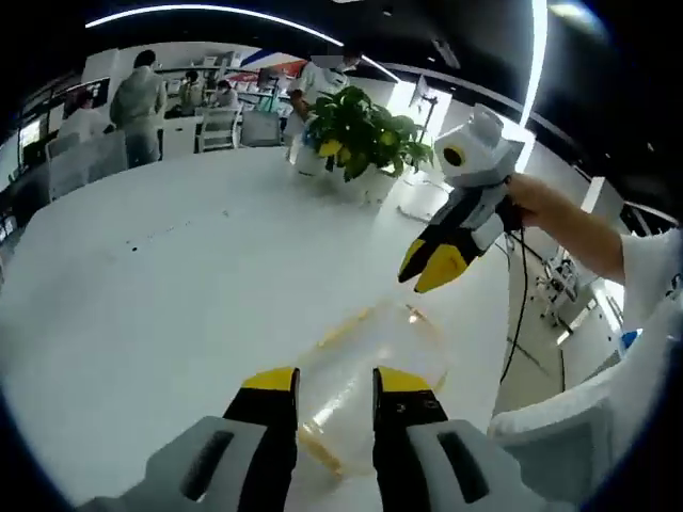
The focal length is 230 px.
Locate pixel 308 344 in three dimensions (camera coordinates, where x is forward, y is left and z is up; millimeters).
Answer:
(254, 35, -94)

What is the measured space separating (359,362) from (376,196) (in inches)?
18.62

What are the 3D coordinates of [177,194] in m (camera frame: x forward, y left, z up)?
(0.458, 0.418, 0.181)

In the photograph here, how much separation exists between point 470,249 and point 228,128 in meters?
3.36

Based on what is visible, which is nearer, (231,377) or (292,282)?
(231,377)

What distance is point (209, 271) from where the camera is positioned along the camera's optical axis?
0.989 ft

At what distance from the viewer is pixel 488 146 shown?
142 mm

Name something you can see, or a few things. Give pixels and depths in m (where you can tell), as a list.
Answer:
- potted green plant (363, 128)
- black cable (520, 318)
- white table (191, 288): 0.268 m
- clear plastic container (368, 357)

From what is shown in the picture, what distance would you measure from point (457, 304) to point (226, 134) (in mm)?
3295

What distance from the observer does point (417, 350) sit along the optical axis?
277 millimetres

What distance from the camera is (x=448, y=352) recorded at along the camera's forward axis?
283 mm

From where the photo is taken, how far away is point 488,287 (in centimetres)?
44.4

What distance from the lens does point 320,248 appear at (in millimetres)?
409

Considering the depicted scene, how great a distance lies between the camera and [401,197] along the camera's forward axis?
75.6 cm

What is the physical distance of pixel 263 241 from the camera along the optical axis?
0.39m

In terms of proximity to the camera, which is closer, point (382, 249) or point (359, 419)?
point (359, 419)

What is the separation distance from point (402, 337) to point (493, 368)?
172mm

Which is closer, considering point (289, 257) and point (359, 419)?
point (359, 419)
